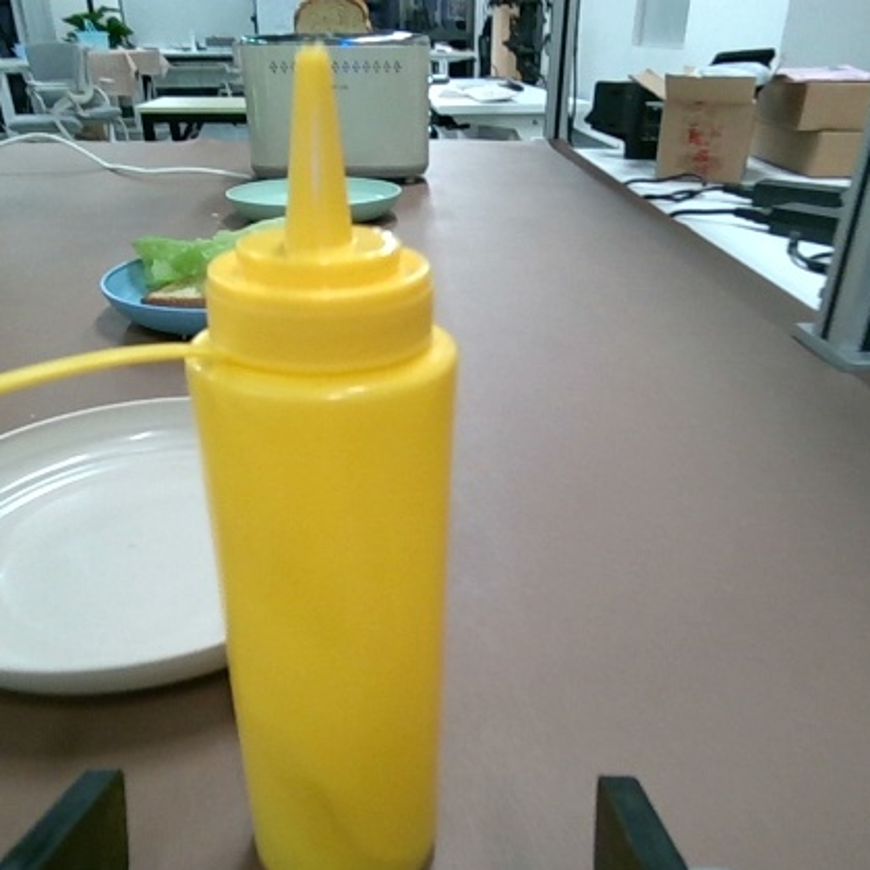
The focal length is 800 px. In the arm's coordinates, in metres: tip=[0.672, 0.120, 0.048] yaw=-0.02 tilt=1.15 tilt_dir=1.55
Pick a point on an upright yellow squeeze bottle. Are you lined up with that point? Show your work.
Upright yellow squeeze bottle: at (330, 601)
Where the gripper would land if it went straight down: (368, 792)
Offset right in the image ≈ -0.005 m
Offset up in the image ≈ 0.004 m
Image right, in the arm's axes = (cos(yaw), sin(yaw)) = (cos(-0.02), sin(-0.02)) = (1.000, -0.020)
Image up, in the arm's axes = (-sin(yaw), cos(yaw)) = (0.020, 1.000)
Move = offset right × image right + offset up × image up = -0.005 × (1.000, -0.020) + 0.004 × (0.020, 1.000) = (-0.005, 0.004) m
Target = tip + move = (0.672, 0.120) + (-0.005, 0.004) = (0.667, 0.124) m
Length of the move = √((-0.005)² + 0.004²) = 0.006 m
Lined up (within 0.02 m)? 0.006 < 0.02, so yes
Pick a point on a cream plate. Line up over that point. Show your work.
Cream plate: at (44, 552)
Where the gripper would land if it went straight down: (368, 792)
Offset right in the image ≈ -0.135 m
Offset up in the image ≈ 0.149 m
Image right, in the arm's axes = (cos(yaw), sin(yaw)) = (cos(-0.02), sin(-0.02)) = (1.000, -0.020)
Image up, in the arm's axes = (-sin(yaw), cos(yaw)) = (0.020, 1.000)
Move = offset right × image right + offset up × image up = -0.135 × (1.000, -0.020) + 0.149 × (0.020, 1.000) = (-0.132, 0.152) m
Target = tip + move = (0.672, 0.120) + (-0.132, 0.152) = (0.540, 0.272) m
Length of the move = √((-0.132)² + 0.152²) = 0.201 m
Lined up to begin with (within 0.02 m)? 0.201 ≥ 0.02, so no
